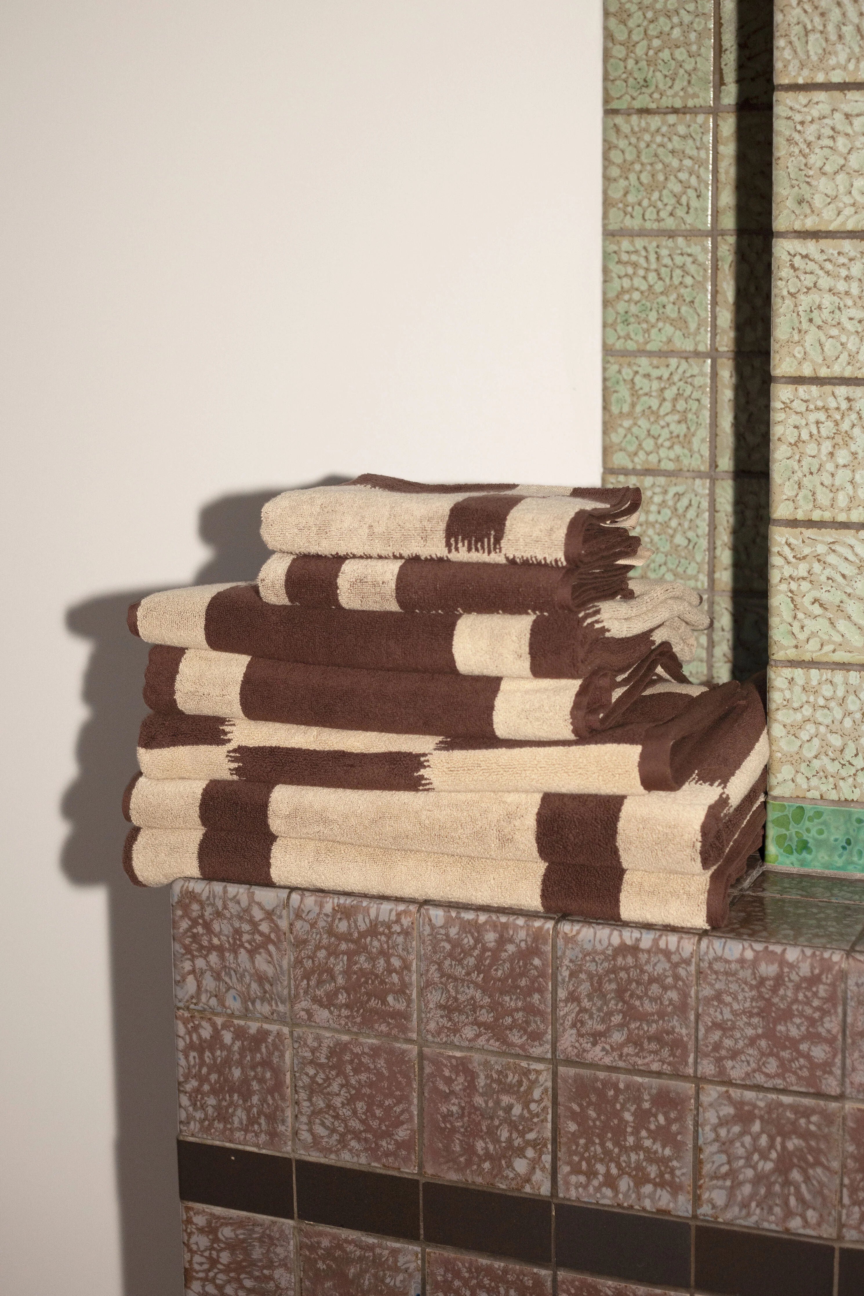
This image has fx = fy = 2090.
Q1. What's the distance to the brown and beige striped towel at column 474, row 765 from the camera position in m? Reply in plain English.
A1. The brown and beige striped towel at column 474, row 765 sits 1.51 m from the camera.

Q2. What's the distance to the brown speckled tile at column 771, row 1014 from the camera position in m? Reply in plain English.
A2. The brown speckled tile at column 771, row 1014 sits 1.47 m from the camera.

Q3. What's the distance to the large folded bath towel at column 445, row 876 from the camera position in m? Reply in plain English.
A3. The large folded bath towel at column 445, row 876 sits 1.54 m from the camera.

Q4. What's the distance to the mottled green glazed tile at column 744, row 170 from the camera position in m? Reply in plain English.
A4. The mottled green glazed tile at column 744, row 170 sits 1.81 m from the camera.

Q5. What's the distance to the surface at column 36, row 596 from the camera position in m? Reply in plain English.
A5. The surface at column 36, row 596 sits 2.23 m from the camera.

Q6. What's the distance to the surface at column 733, row 752 from the camera position in m? Reply in plain English.
A6. The surface at column 733, row 752 sits 1.56 m from the camera.

Q7. Please report the distance between the lens and the surface at column 522, row 426. I need it in m. Reply in plain English.
A7. The depth at the surface at column 522, row 426 is 1.94 m.

Q8. Give the depth of the surface at column 704, row 298 relative to the camera. I need it in m. Reply in plain English.
A8. From the viewpoint of this photo, the surface at column 704, row 298 is 1.83 m away.

